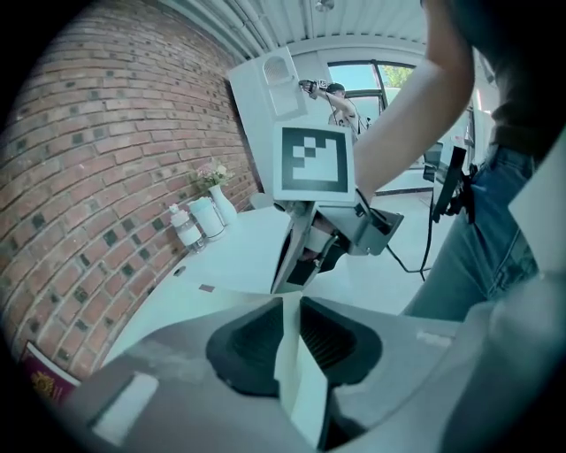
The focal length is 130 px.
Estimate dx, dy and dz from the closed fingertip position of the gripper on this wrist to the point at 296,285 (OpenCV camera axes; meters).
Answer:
(0.003, 0.006, 0.027)

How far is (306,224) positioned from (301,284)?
6.8 centimetres

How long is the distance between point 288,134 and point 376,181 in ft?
0.362

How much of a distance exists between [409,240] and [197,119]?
109.9 cm

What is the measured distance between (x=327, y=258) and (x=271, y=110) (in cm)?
118.7

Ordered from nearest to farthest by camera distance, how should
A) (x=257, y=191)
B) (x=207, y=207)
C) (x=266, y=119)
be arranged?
(x=207, y=207), (x=266, y=119), (x=257, y=191)

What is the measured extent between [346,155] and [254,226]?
1.547 ft

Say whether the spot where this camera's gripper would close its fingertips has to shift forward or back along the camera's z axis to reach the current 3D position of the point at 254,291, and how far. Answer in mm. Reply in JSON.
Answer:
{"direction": "forward", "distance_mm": 145}

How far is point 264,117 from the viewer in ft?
2.852

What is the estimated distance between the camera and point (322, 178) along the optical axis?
0.294 ft

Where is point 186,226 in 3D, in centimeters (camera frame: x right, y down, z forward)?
(-36.9, -1.4, 42.5)

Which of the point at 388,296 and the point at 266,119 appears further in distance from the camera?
the point at 266,119

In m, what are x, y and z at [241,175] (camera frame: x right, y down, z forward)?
(-0.353, -0.429, 0.985)

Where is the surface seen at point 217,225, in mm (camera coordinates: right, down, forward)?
(-284, -19, 511)

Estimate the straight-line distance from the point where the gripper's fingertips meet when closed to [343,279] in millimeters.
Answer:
155

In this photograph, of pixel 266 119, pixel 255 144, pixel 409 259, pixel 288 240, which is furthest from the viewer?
pixel 255 144

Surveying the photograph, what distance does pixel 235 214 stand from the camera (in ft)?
2.126

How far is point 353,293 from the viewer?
19.8 centimetres

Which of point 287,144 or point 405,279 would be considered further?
point 405,279

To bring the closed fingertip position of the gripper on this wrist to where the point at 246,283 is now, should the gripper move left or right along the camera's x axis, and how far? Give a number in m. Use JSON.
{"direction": "left", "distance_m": 0.097}

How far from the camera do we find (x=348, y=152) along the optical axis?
0.285 feet

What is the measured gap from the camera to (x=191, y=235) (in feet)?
1.446

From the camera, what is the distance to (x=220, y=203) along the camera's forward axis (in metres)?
0.590

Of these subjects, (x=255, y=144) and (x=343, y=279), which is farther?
(x=255, y=144)

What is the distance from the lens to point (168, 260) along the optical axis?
418 millimetres

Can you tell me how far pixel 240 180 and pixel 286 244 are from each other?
955 mm

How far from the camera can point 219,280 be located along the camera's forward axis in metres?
0.309
